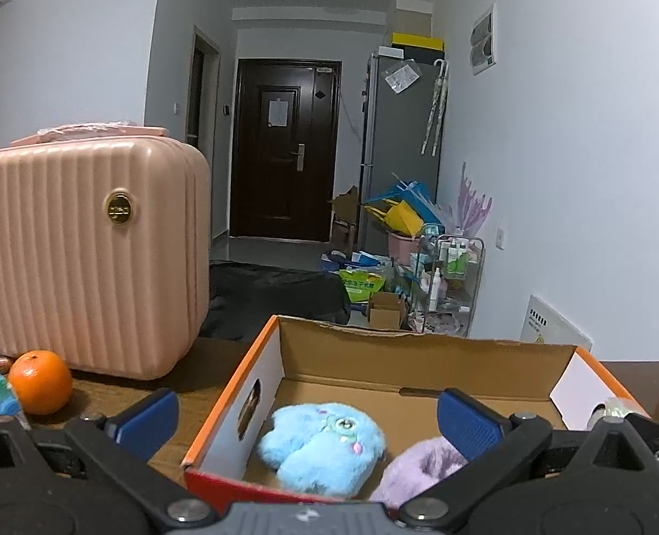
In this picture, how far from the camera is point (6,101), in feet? 7.0 feet
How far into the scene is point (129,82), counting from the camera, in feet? 7.2 feet
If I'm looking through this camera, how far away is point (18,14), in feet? 6.5 feet
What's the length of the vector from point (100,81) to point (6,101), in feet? 3.0 feet
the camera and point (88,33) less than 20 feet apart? yes
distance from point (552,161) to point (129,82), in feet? 7.9 feet
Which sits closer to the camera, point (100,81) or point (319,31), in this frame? point (100,81)
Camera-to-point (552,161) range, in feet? 4.1 feet
